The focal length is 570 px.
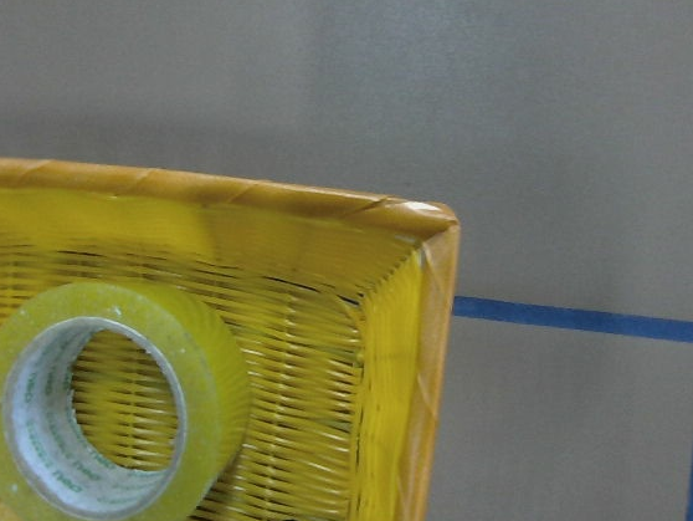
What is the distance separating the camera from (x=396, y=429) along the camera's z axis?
0.231 meters

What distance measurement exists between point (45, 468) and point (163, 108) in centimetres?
18.1

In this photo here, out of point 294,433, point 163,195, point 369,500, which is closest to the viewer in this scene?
point 163,195

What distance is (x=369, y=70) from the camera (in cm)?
29.2

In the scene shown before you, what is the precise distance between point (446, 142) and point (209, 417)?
0.562 feet

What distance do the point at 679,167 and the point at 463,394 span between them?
0.498 ft

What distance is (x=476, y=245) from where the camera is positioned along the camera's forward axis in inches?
11.23

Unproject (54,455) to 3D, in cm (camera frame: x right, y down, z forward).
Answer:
(-13.2, 8.8, 25.5)

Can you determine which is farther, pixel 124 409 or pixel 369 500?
pixel 124 409

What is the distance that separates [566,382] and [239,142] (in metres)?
0.203

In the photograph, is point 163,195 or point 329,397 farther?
point 329,397

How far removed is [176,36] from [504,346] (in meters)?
0.230

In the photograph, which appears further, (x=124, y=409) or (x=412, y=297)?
(x=124, y=409)

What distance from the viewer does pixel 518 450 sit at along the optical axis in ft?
0.923

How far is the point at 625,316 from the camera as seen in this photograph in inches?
11.02

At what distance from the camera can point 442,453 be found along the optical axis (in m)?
0.283

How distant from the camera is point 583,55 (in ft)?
0.936

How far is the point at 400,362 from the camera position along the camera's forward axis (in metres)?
0.238

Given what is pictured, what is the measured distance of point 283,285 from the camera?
27.9 centimetres

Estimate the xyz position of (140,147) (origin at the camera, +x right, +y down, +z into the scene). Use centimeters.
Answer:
(-10.7, -5.9, 29.9)

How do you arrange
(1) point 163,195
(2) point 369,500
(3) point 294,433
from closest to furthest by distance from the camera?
1. (1) point 163,195
2. (2) point 369,500
3. (3) point 294,433

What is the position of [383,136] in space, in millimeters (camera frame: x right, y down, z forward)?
(18, -62, 290)

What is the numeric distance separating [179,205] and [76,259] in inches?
3.60
